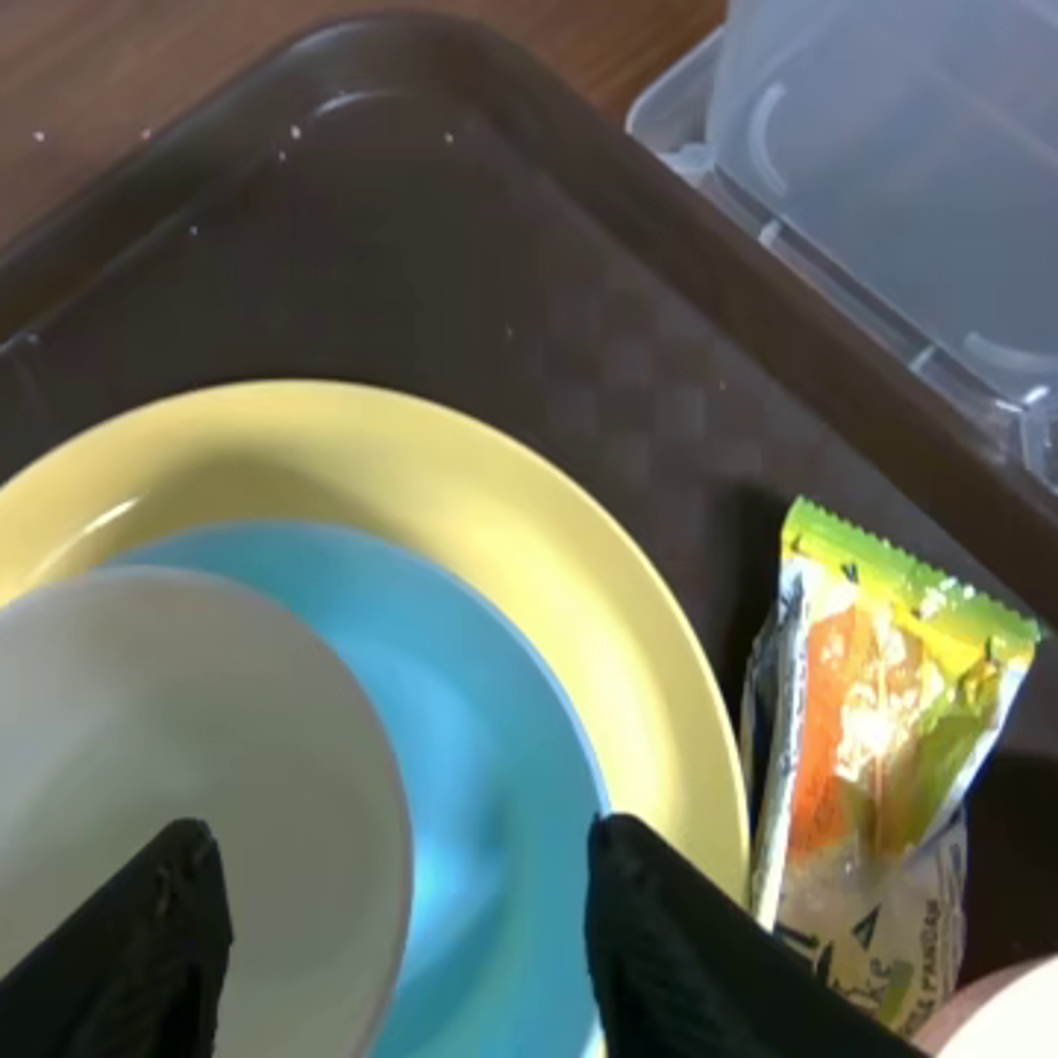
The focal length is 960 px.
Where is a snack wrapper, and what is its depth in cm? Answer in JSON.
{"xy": [891, 659], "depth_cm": 18.6}
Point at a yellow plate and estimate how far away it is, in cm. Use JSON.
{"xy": [342, 454], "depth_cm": 21.3}
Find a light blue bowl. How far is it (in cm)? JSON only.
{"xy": [498, 768], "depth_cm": 17.1}
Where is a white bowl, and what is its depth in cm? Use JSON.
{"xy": [139, 703], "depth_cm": 13.2}
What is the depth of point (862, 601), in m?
0.186
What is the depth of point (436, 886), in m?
0.176
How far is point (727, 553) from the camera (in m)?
0.209
